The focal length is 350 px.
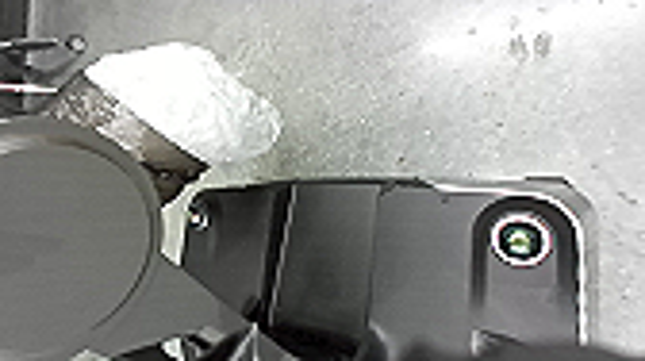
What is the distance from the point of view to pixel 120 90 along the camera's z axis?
467 millimetres

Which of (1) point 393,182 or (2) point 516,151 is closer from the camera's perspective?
(1) point 393,182

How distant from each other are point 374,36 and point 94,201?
707 millimetres

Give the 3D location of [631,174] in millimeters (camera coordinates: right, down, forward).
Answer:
(481, -9, 538)

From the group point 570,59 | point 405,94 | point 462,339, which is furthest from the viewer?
point 405,94

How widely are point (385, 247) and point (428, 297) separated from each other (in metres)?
0.080

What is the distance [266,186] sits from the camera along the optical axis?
0.616 meters

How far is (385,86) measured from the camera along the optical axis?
77.0 cm

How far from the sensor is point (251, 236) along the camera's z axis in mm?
603

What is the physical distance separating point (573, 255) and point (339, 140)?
55.0 centimetres

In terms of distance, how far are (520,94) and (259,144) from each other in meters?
0.479

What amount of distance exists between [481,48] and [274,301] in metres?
0.611

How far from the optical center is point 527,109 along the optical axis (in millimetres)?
624

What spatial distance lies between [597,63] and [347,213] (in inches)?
18.95

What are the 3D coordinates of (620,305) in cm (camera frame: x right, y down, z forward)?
(45.7, 19.2, 53.1)

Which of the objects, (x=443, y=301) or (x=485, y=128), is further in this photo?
(x=485, y=128)

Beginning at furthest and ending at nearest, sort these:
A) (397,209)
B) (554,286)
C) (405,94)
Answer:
(405,94), (397,209), (554,286)

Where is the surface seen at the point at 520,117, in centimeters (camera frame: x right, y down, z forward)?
(36.0, -11.5, 63.0)

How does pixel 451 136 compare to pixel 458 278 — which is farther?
pixel 451 136

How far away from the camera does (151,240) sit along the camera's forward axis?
275mm

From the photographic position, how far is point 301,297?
556mm

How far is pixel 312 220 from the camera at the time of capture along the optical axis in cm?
58.7

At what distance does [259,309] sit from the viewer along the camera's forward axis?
564 mm
